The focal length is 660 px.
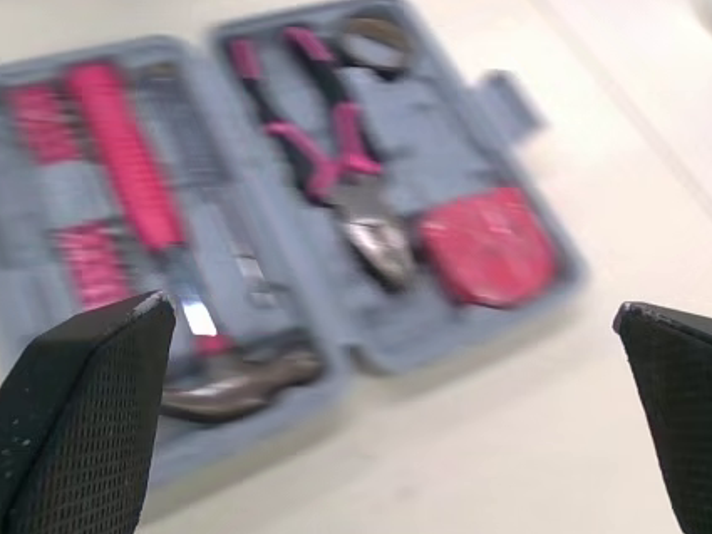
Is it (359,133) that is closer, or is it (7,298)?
(7,298)

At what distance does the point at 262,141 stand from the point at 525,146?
151 millimetres

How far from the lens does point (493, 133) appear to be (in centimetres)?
33.3

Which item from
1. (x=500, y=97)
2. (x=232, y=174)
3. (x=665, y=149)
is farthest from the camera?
(x=665, y=149)

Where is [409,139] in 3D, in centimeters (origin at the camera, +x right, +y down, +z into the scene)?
(2.6, -6.3, 32.7)

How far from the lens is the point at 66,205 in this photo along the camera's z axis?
268 millimetres

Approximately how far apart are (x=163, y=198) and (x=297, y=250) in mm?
62

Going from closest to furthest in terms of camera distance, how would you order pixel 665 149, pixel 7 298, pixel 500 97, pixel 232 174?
1. pixel 7 298
2. pixel 232 174
3. pixel 500 97
4. pixel 665 149

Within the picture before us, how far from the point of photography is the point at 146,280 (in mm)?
268

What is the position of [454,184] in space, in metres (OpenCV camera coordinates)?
(0.047, -0.039, 0.316)

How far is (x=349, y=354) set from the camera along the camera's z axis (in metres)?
0.287

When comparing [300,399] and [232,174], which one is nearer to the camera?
[300,399]

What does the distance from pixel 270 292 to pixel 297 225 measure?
0.032 meters

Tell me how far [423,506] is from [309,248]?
11.6 cm

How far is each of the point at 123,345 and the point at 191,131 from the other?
0.241m

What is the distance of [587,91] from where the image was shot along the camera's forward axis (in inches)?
15.57

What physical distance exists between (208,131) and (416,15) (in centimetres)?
14.1

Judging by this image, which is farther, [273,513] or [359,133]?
[359,133]

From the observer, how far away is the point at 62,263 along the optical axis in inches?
10.12

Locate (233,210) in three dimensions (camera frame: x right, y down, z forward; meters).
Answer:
(-0.054, -0.025, 0.287)

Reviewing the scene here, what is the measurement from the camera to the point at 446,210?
0.304 metres

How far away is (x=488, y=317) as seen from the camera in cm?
28.5

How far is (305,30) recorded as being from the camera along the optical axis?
0.339 m
